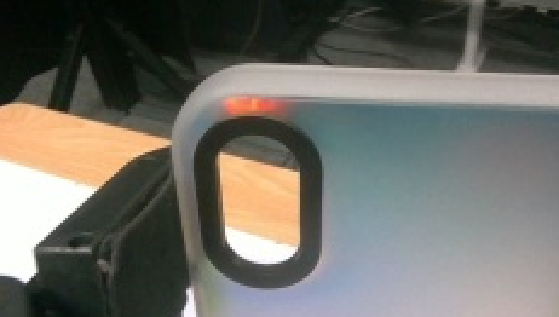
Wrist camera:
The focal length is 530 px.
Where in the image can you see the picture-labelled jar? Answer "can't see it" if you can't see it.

can't see it

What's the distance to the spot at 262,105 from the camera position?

~0.071 m

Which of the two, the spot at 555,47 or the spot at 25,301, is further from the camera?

the spot at 555,47

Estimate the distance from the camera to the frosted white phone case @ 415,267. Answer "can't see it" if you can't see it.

~0.080 m

